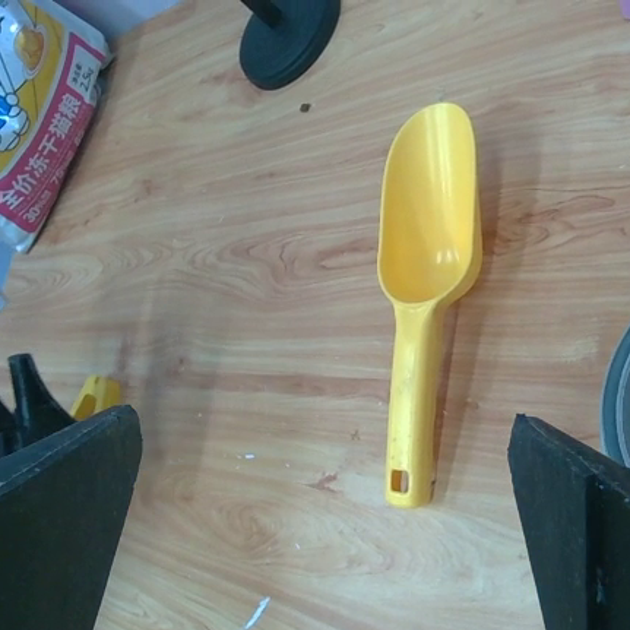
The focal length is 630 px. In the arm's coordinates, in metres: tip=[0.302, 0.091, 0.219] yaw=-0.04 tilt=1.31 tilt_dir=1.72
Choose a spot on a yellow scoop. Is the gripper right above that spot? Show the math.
Yellow scoop: at (429, 208)
Spot straight below the gripper: (589, 508)
Offset right in the picture ~ -0.057 m
Offset up in the picture ~ 0.174 m
Picture right, in the arm's axes = (cos(yaw), sin(yaw)) = (cos(-0.04), sin(-0.04)) = (0.999, -0.040)
Picture up, in the arm's axes = (-sin(yaw), cos(yaw)) = (0.040, 0.999)
Move = offset right * picture right + offset up * picture up = -0.057 * (0.999, -0.040) + 0.174 * (0.040, 0.999) = (-0.050, 0.176) m
New position = tip + move = (0.302, 0.091) + (-0.050, 0.176) = (0.252, 0.267) m
Distance to move = sqrt((-0.050)**2 + 0.176**2) = 0.183 m
Lined up (within 0.02 m)? 0.183 >= 0.02, so no
